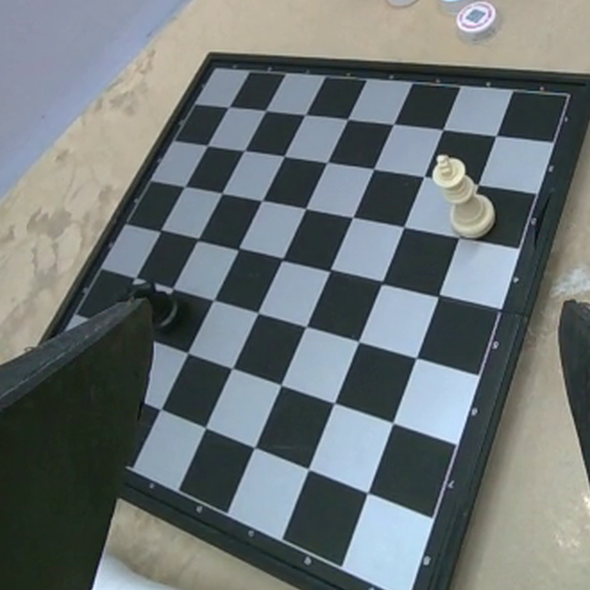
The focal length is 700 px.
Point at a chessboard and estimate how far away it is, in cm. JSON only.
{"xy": [345, 285], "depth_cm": 40.5}
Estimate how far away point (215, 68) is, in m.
0.554
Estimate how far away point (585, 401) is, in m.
0.128
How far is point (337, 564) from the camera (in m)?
0.328
